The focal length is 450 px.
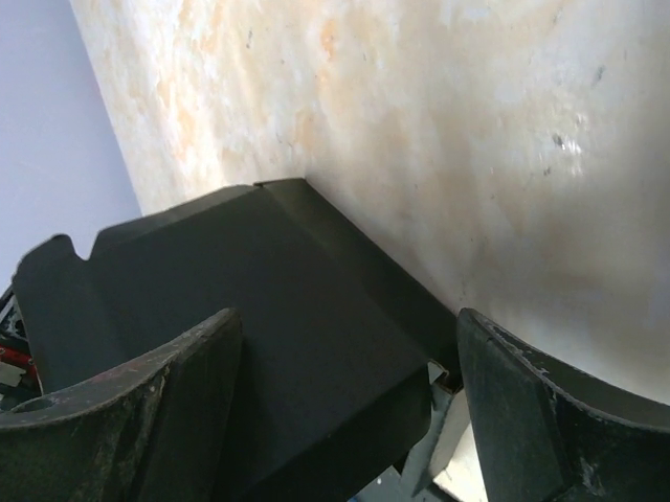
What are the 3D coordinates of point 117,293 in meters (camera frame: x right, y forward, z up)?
(-0.087, 0.186, -0.017)

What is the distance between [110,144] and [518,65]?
70.9 centimetres

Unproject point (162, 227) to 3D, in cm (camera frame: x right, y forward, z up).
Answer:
(-7.9, 21.2, 1.1)

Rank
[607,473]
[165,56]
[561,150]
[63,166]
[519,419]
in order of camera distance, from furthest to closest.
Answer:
1. [63,166]
2. [165,56]
3. [561,150]
4. [519,419]
5. [607,473]

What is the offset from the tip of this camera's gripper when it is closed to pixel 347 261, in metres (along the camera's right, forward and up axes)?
(0.000, 0.037, 0.017)

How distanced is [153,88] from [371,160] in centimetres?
31.5

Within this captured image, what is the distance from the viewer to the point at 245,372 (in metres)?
0.15

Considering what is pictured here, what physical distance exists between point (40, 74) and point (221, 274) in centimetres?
64.1

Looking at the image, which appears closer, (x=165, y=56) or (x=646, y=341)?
(x=646, y=341)

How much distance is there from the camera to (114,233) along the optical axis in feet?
0.70

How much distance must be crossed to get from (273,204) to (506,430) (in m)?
0.15

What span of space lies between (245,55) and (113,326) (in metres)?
0.15

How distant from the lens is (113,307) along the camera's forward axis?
181 mm

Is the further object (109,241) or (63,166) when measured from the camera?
(63,166)

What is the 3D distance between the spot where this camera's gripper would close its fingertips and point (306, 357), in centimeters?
2.1

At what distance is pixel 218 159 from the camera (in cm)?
33.2

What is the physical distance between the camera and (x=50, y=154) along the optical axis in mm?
663

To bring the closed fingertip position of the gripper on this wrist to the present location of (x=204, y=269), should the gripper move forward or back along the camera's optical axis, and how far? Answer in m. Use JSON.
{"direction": "forward", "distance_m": 0.042}

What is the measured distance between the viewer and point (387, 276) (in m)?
0.18

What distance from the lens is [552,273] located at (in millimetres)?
125

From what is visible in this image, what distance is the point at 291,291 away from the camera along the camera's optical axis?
0.18 metres

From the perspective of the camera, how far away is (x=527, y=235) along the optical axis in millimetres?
129

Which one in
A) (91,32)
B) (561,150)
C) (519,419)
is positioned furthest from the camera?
(91,32)

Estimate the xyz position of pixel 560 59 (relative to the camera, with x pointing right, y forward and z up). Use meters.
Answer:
(0.054, 0.105, 0.046)

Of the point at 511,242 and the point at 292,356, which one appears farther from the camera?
the point at 292,356

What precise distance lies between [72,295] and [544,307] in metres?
0.18

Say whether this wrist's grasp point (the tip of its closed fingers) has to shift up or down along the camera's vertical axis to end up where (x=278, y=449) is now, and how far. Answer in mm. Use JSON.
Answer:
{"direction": "down", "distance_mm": 36}
